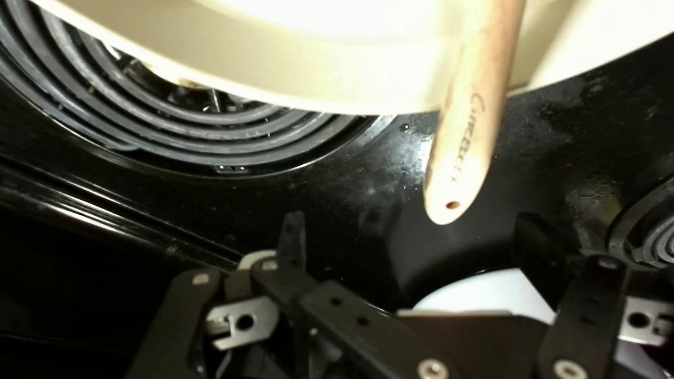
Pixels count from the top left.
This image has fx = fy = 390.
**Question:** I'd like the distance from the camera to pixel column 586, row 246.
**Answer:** 387 mm

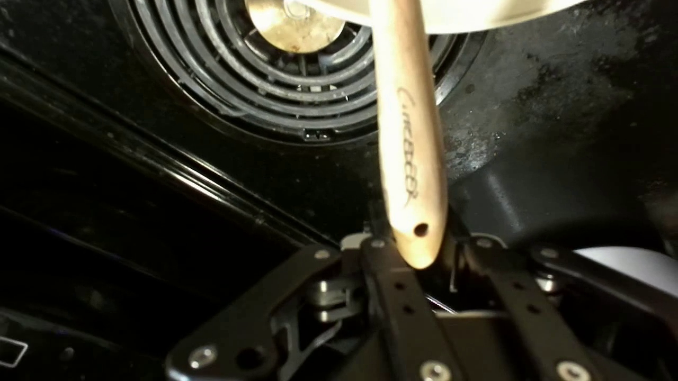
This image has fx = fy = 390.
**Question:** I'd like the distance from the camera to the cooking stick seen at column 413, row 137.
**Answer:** 136 mm

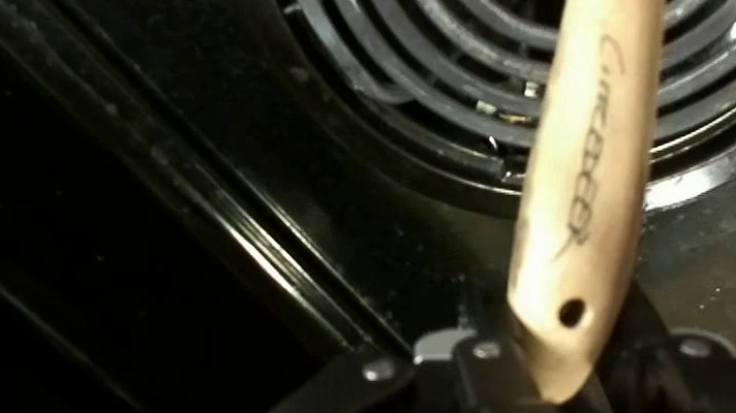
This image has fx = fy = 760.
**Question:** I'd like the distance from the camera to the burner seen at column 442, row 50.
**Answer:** 259 mm

